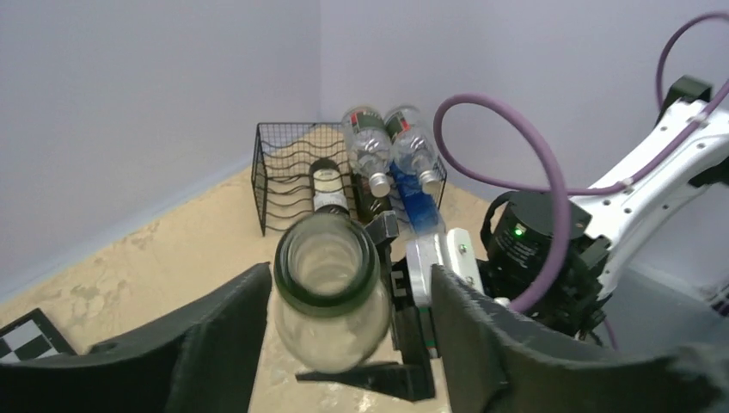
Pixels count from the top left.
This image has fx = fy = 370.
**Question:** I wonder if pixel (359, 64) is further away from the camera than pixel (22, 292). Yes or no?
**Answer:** yes

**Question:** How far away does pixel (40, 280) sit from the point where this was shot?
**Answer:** 63.5 centimeters

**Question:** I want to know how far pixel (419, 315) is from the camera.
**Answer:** 24.8 centimeters

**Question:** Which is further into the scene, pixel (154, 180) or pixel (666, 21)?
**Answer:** pixel (154, 180)

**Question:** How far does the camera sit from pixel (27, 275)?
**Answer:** 63.1 centimeters

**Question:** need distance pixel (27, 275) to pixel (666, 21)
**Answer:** 112.7 centimeters

